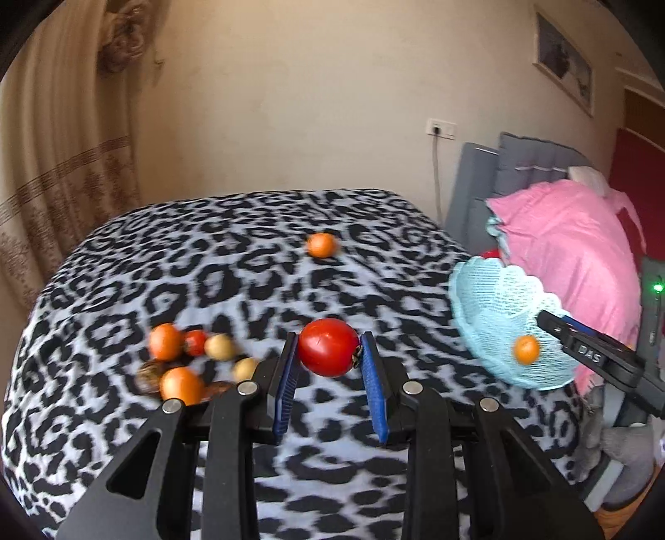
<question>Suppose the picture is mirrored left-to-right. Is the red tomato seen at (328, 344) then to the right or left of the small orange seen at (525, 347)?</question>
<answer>right</answer>
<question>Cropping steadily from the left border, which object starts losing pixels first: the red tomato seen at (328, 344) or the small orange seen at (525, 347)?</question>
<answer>the red tomato</answer>
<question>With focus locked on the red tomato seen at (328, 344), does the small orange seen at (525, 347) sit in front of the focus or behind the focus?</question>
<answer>behind the focus</answer>
